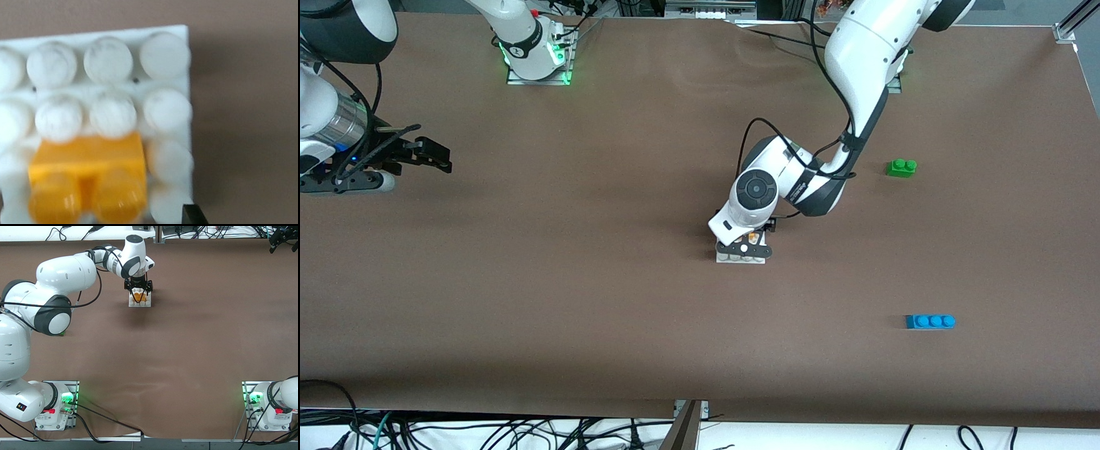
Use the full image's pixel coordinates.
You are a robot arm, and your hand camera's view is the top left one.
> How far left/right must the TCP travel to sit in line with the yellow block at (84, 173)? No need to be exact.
Left by 3 mm
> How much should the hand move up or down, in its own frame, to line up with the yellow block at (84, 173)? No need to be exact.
Up by 18 mm
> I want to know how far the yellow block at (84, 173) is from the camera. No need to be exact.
167 mm
